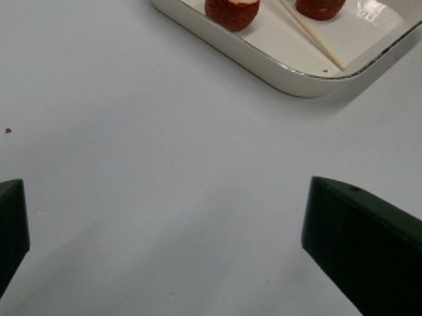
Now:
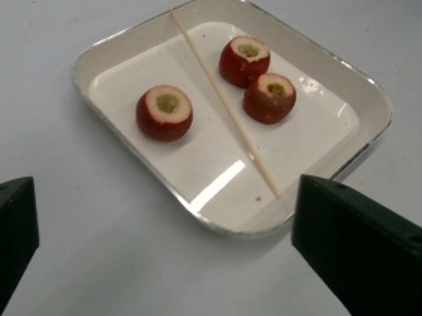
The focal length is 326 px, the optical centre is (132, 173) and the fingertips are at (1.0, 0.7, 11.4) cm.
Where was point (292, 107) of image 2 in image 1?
[345, 0]
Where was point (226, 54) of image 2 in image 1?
out of view
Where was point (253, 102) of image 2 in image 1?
out of view
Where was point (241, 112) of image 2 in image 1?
[297, 12]
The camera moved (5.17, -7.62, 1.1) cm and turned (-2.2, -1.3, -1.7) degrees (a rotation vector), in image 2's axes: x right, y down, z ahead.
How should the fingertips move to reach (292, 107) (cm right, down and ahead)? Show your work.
In image 1: (345, 0)
Lens distortion: small
With the camera's turn undone = (345, 0) rotated by (2.2, 1.3, 1.7) degrees = (366, -12)
Disparity in y = -12 − 107 = -119 px
Pixels from centre = -12 − 173 = -185 px
Depth = (focal length × move down − pixels from centre × move ahead) ÷ disparity = (326 × (-7.62) − (-185) × 1.1) ÷ (-119) = (-2484.12 − (-203.5)) ÷ (-119) = -2280.62 ÷ (-119) = 19.2 cm
Right of the camera = (x − centre x) × depth ÷ focal length = (292 − 132) × 19.2 ÷ 326 = 9.4 cm
Down from the camera = (y − centre y) × depth ÷ focal length = (107 − 173) × 19.2 ÷ 326 = -3.9 cm
From the fingertips = (right, down, depth) − fingertips = (9.4, -3.9, 19.2) − (1.0, 0.7, 11.4) = (8.4, -4.6, 7.8) cm
Between the fingers? no
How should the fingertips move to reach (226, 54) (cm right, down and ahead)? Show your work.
In image 1: out of view, so can't triangulate
Depth ≈ 20.3 cm
Right of the camera = (x − centre x) × depth ÷ focal length = (226 − 132) × 20.3 ÷ 326 = 5.9 cm
Down from the camera = (y − centre y) × depth ÷ focal length = (54 − 173) × 20.3 ÷ 326 = -7.4 cm
From the fingertips = (right, down, depth) − fingertips = (5.9, -7.4, 20.3) − (1.0, 0.7, 11.4) = (4.9, -8.1, 8.9) cm
Between the fingers? no
